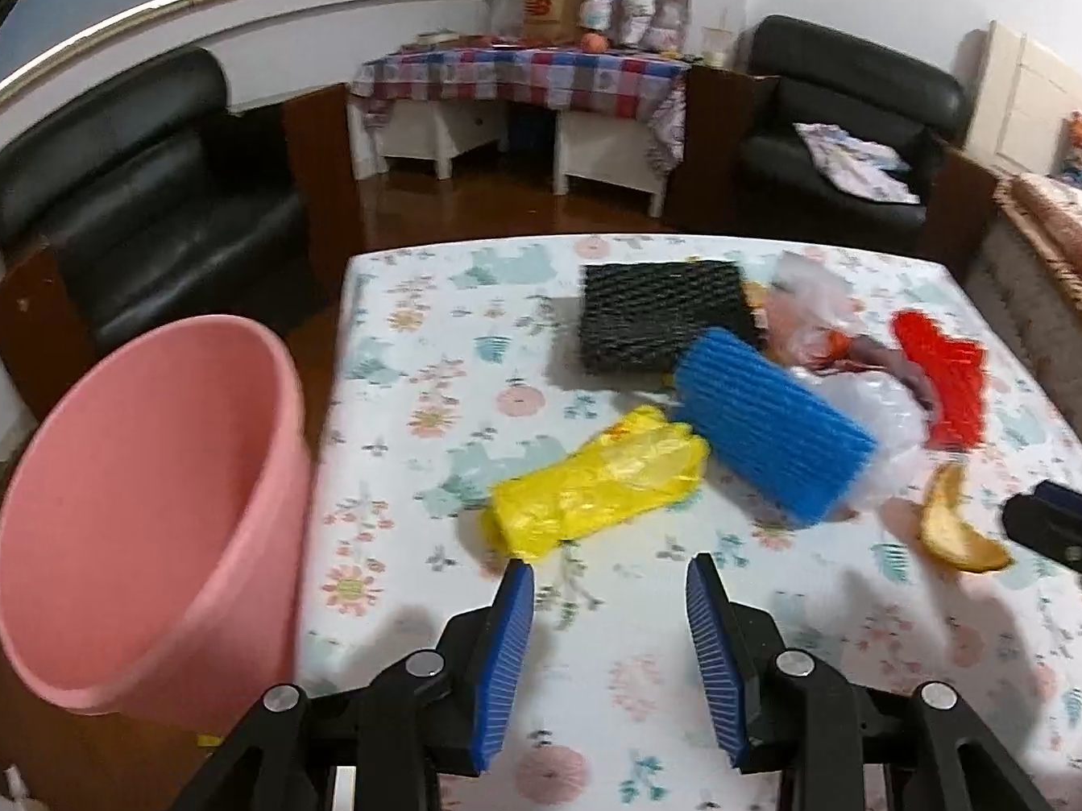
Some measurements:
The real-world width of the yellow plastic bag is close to 3.3 centimetres.
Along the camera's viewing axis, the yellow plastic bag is 18.6 centimetres out.
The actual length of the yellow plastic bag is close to 9.7 centimetres.
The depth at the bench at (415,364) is 25.1 centimetres.
